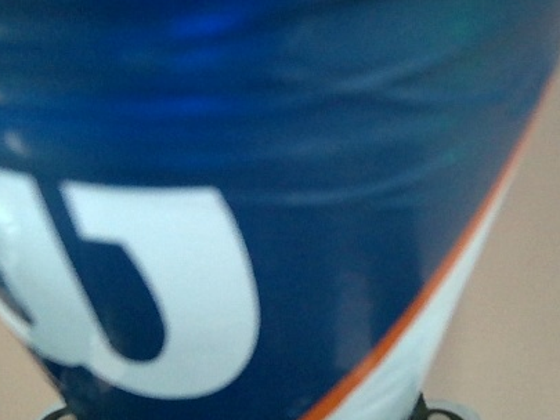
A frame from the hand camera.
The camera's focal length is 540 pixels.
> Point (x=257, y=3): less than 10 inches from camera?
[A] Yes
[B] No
A
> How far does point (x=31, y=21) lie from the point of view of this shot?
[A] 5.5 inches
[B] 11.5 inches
A
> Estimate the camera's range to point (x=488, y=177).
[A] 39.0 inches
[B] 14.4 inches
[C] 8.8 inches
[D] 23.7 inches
C
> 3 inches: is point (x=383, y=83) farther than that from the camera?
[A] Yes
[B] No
A
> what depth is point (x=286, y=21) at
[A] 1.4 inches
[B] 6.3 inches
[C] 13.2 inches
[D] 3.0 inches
B
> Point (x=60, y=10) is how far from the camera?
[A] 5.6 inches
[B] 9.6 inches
A
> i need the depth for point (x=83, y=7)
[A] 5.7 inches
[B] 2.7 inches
A
